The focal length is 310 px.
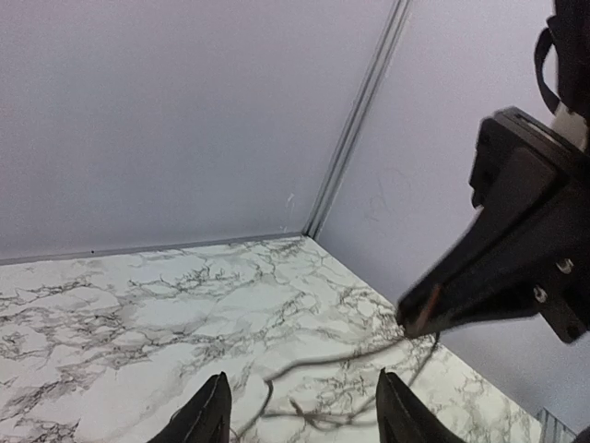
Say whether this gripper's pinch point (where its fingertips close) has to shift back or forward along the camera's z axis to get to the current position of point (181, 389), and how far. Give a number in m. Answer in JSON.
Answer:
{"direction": "forward", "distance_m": 0.212}

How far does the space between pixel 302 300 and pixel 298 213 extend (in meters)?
0.290

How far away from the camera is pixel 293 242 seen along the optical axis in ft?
2.413

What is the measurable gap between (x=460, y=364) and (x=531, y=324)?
164mm

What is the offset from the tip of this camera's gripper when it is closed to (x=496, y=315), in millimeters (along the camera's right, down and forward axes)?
(77, -19, 11)

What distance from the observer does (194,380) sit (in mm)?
323

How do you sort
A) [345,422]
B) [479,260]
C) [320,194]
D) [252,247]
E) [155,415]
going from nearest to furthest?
[479,260], [155,415], [345,422], [252,247], [320,194]

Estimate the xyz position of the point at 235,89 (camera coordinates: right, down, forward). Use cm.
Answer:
(-11.2, -23.8, 49.2)

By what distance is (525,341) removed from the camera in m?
0.479

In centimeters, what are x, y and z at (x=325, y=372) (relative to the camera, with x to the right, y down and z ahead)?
(3.5, 20.3, 40.7)

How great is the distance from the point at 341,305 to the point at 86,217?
1.569 ft

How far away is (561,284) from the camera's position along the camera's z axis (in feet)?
0.293

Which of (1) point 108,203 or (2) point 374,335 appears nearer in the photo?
(1) point 108,203

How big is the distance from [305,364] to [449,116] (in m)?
0.551

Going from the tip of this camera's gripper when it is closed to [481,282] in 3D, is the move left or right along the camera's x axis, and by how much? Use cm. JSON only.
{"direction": "right", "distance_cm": 5.5}

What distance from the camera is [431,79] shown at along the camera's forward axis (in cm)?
59.6

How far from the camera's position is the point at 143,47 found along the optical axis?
35.4cm

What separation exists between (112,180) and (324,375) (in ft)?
1.427

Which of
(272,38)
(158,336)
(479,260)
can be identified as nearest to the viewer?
(479,260)

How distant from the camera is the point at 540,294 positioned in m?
0.099

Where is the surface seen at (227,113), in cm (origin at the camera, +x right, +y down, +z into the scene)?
(-12.8, -19.8, 50.8)

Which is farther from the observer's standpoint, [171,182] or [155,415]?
[171,182]

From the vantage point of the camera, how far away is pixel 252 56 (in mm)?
475

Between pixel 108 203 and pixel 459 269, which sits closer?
pixel 459 269

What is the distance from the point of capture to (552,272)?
0.290 feet

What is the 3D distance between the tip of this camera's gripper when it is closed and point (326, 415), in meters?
0.306

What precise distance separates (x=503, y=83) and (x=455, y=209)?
0.285 metres
